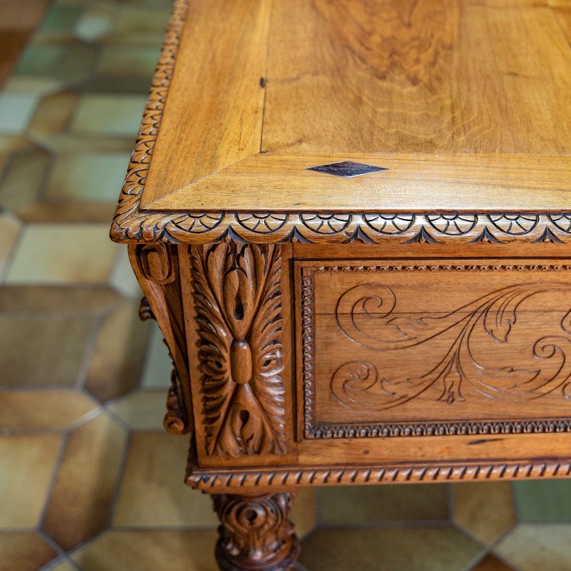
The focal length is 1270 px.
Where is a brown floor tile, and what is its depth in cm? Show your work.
Position in the image: (84, 482)
Edges: (62, 548), (107, 416)
Span in pixels = √((107 − 62)² + (548 − 416)²) = 139 px
Actual span ≈ 19.0 cm
Depth = focal length × actual span / span in pixels = 1270 × 19.0 / 139 = 173.6 cm
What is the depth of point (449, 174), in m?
1.264
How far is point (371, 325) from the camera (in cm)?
132.1
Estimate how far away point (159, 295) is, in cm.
128.6
